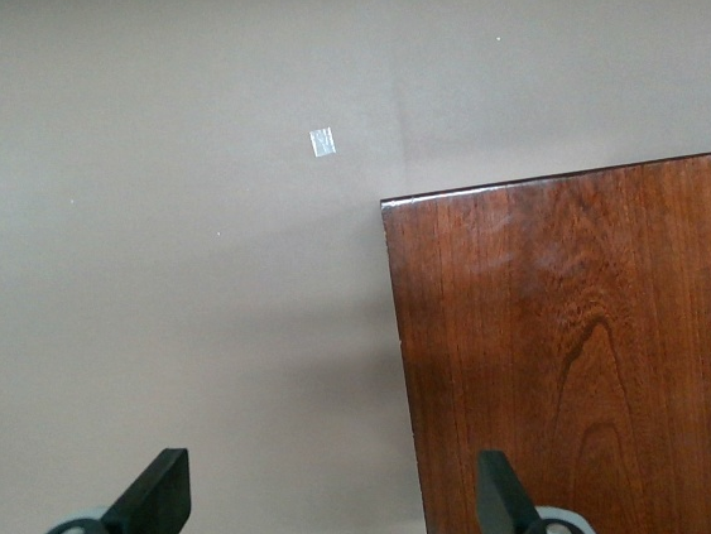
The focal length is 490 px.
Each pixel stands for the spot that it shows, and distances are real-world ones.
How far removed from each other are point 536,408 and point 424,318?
11.7 centimetres

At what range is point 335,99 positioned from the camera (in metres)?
0.567

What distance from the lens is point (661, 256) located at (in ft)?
1.203

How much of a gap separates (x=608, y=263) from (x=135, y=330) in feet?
1.767

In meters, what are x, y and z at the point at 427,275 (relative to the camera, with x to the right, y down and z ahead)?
(0.056, 0.007, 0.378)

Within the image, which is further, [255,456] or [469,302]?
[255,456]

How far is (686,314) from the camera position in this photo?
1.220ft

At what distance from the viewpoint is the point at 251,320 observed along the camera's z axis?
608 millimetres

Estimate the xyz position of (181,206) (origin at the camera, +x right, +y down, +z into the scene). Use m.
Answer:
(-0.210, -0.073, 0.594)

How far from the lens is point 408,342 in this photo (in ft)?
1.266

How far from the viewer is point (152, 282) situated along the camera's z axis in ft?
1.997

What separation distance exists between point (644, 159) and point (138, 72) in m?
0.595

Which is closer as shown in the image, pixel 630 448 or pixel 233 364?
pixel 630 448

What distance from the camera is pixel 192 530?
65.3 centimetres

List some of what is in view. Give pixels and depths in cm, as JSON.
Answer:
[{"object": "dark-brown wooden box", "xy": [562, 349], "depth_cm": 38.0}]

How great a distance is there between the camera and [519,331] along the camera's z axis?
380mm

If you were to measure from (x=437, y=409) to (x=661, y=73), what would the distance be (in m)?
0.458

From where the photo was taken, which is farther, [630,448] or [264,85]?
[264,85]
